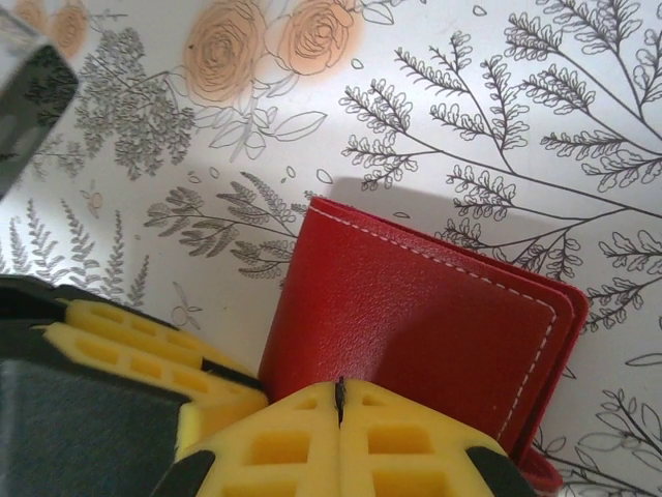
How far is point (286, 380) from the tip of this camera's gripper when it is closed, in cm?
3.2

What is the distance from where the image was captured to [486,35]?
111 millimetres

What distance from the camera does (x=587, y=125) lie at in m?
0.099

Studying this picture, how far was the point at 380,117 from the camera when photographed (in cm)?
12.4

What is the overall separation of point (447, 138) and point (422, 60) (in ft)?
0.082

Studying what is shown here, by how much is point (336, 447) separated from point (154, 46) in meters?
0.177

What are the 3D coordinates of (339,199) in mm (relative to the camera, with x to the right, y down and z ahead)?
(2, -16, 129)

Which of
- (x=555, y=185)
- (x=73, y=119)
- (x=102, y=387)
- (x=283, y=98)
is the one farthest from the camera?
(x=73, y=119)

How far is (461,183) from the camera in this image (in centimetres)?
11.3

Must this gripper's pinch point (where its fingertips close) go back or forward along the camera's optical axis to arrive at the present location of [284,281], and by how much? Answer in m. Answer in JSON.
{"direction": "forward", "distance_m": 0.034}

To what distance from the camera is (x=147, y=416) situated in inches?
3.30

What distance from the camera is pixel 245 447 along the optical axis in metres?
0.065

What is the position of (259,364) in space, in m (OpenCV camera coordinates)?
(-0.026, 0.041, 0.142)

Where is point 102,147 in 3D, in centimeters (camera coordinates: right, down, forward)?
(-10.7, -4.6, 18.5)

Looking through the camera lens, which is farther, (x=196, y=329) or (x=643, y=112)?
(x=196, y=329)

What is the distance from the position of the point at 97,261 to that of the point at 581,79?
0.645 ft

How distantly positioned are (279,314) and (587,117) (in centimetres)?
9.9

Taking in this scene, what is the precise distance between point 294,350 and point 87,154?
14.7 cm

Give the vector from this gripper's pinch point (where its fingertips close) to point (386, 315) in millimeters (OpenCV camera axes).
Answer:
(12, -19, 9)

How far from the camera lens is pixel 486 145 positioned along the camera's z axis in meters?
0.110

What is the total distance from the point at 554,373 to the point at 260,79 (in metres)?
0.129

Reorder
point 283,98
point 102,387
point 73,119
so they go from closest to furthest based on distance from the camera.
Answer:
1. point 102,387
2. point 283,98
3. point 73,119

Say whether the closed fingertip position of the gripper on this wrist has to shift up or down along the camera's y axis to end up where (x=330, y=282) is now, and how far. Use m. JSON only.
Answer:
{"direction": "up", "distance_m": 0.026}

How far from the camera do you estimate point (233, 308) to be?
14.8 centimetres

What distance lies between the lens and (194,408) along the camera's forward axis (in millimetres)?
88

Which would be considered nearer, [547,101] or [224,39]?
[547,101]
